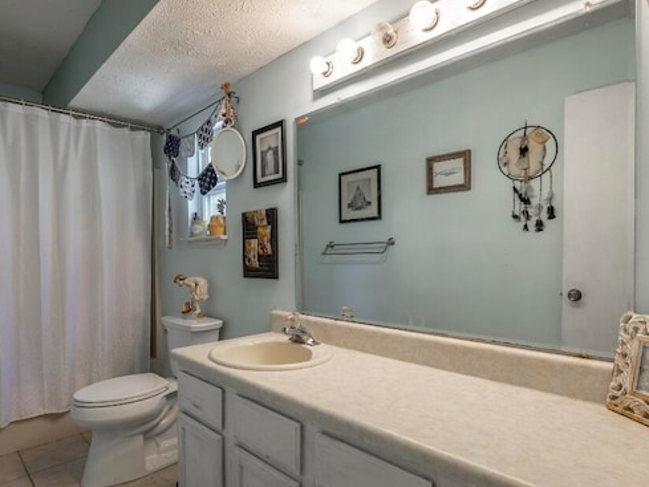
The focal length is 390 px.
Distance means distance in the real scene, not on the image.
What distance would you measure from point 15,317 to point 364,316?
2.07 m

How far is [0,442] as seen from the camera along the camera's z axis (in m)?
2.08

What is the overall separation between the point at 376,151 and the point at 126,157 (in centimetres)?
190

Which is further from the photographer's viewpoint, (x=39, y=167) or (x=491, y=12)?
(x=39, y=167)

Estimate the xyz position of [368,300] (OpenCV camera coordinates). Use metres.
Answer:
(0.18, 0.24, 1.60)

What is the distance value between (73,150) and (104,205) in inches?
15.0

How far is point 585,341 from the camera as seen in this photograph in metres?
1.11

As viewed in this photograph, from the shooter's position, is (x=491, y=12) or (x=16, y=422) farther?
(x=16, y=422)

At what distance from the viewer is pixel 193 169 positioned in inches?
101

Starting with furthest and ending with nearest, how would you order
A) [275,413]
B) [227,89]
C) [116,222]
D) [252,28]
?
[116,222] → [227,89] → [252,28] → [275,413]

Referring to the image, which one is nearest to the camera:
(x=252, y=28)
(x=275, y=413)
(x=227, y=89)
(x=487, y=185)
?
(x=275, y=413)

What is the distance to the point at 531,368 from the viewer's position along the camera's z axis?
1124 mm

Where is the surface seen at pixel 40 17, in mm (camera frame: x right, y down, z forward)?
(-1542, -1221, 2013)

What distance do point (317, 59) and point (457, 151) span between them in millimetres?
739

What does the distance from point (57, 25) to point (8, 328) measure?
1761mm

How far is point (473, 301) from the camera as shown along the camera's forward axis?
132 centimetres

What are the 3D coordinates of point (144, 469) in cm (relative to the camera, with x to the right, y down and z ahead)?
(-96, 121, 193)

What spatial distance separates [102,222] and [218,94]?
3.75 ft

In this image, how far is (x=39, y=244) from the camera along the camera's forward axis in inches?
87.6

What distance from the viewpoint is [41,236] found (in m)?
2.23

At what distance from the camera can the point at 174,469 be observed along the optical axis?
2015mm

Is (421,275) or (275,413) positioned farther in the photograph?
(421,275)

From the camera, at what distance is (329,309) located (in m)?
1.73
